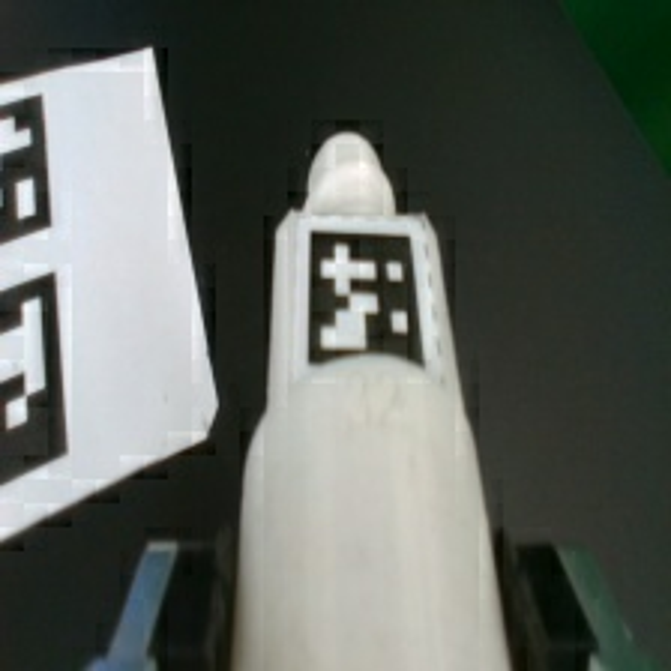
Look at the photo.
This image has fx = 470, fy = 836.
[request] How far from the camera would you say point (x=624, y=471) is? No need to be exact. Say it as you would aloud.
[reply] one hundred eighty-three millimetres
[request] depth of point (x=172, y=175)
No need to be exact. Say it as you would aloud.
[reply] two hundred seven millimetres
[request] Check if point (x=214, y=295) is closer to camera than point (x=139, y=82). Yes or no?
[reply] yes
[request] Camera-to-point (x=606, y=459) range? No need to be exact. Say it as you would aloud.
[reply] one hundred eighty-four millimetres
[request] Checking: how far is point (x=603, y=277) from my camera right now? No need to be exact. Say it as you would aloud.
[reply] two hundred seventeen millimetres
